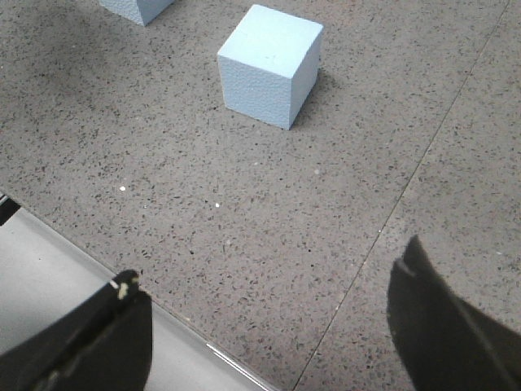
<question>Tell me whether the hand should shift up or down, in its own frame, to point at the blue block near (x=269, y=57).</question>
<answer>up</answer>
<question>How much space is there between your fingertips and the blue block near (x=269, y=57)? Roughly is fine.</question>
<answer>0.21 m</answer>
